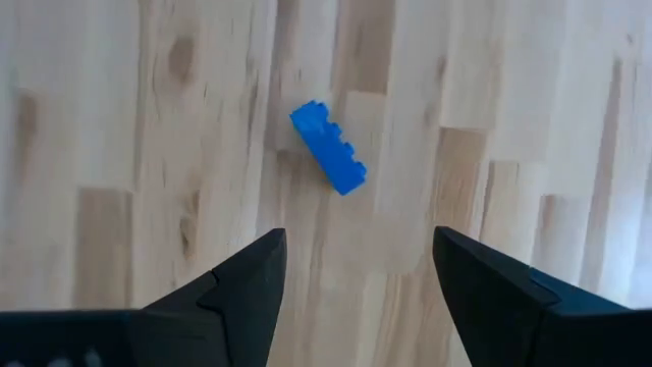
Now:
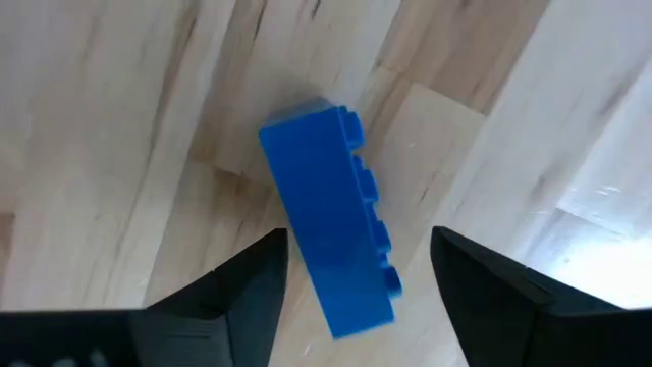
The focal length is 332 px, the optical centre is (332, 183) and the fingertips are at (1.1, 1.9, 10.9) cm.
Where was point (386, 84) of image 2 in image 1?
[337, 95]
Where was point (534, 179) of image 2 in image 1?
[422, 115]
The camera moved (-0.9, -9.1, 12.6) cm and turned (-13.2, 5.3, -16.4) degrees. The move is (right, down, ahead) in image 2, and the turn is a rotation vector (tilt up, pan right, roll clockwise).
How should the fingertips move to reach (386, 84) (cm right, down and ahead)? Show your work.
In image 1: (337, 95)
Lens distortion: small
Without the rotation = (337, 95) rotated by (13.2, -5.3, 16.4) degrees = (344, 8)
Parallax in y = 8 - 84 = -76 px
Pixels from centre = 8 - 183 = -175 px
Depth = (focal length · move down - pixels from centre · move ahead) / parallax = (332 · (-9.1) - (-175) · 12.6) / (-76) = (-3021.2 - (-2205)) / (-76) = -816.2 / (-76) = 10.7 cm
Right of the camera = (x - centre x) · depth / focal length = (386 - 332) · 10.7 / 332 = 1.7 cm
Down from the camera = (y - centre y) · depth / focal length = (84 - 183) · 10.7 / 332 = -3.2 cm
From the fingertips = (right, down, depth) - fingertips = (1.7, -3.2, 10.7) - (1.1, 1.9, 10.9) = (0.6, -5.1, -0.2) cm
Between the fingers? no
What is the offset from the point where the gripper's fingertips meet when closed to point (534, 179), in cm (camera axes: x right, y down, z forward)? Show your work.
In image 1: (422, 115)
Lens distortion: small
Without the rotation = (422, 115) rotated by (13.2, -5.3, 16.4) degrees = (422, 60)
Parallax in y = 60 - 179 = -119 px
Pixels from centre = 60 - 183 = -123 px
Depth = (focal length · move down - pixels from centre · move ahead) / parallax = (332 · (-9.1) - (-123) · 12.6) / (-119) = (-3021.2 - (-1549.8)) / (-119) = -1471.4 / (-119) = 12.4 cm
Right of the camera = (x - centre x) · depth / focal length = (534 - 332) · 12.4 / 332 = 7.5 cm
Down from the camera = (y - centre y) · depth / focal length = (179 - 183) · 12.4 / 332 = -0.1 cm
From the fingertips = (right, down, depth) - fingertips = (7.5, -0.1, 12.4) - (1.1, 1.9, 10.9) = (6.4, -2.0, 1.5) cm
Between the fingers? no
